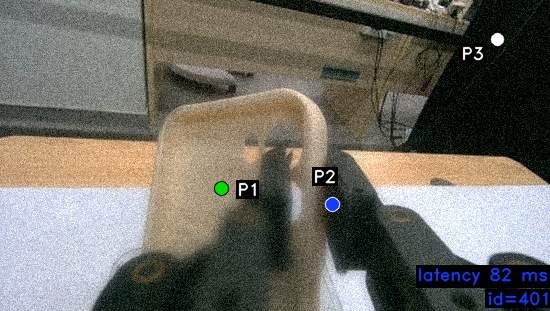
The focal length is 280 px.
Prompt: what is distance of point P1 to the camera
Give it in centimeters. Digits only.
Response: 14.1

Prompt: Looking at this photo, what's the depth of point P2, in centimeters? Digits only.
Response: 8.7

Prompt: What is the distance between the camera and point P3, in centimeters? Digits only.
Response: 110.7

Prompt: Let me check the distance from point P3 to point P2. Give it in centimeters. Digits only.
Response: 141.7

